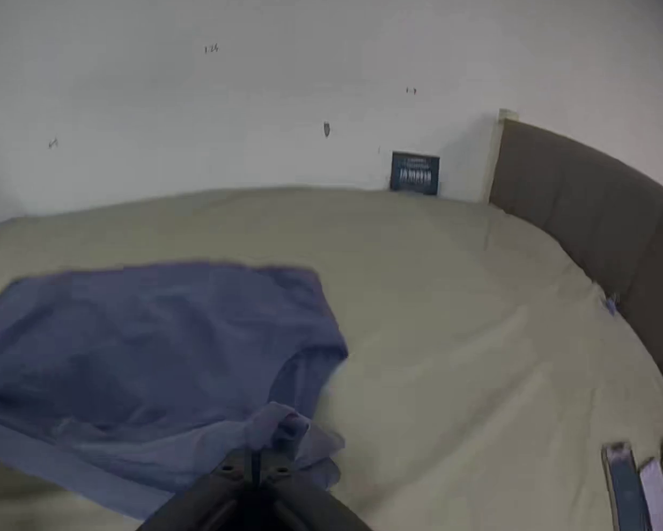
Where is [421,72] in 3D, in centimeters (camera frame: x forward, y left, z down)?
(86.8, -31.9, -62.6)

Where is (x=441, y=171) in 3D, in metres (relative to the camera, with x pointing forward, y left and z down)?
(1.042, -0.399, -0.341)

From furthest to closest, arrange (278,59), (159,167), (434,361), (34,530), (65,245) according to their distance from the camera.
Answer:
(159,167)
(278,59)
(65,245)
(434,361)
(34,530)

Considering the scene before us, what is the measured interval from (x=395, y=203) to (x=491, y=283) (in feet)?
1.308

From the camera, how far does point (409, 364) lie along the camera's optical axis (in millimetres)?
344

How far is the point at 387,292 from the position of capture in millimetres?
462

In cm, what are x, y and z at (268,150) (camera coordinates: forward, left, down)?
(93.4, 18.6, -37.6)

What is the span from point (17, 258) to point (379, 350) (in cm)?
87.7

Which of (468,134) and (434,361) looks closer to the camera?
(434,361)

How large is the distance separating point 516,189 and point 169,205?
1032mm

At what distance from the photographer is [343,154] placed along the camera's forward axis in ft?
3.213

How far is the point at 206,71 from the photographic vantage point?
0.776 meters

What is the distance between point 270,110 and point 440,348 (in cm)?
83.4

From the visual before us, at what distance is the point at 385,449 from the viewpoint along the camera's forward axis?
0.250m

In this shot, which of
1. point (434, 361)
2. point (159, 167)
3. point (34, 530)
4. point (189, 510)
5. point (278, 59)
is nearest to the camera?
point (189, 510)

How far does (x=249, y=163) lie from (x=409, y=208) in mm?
515

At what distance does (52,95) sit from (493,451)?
1.442 meters

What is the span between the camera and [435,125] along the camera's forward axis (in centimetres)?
96.0

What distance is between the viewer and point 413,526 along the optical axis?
18.7 centimetres

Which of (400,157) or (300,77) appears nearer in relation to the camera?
(300,77)

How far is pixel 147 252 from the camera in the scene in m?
0.526

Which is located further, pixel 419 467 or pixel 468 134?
pixel 468 134

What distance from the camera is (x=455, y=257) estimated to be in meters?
0.583
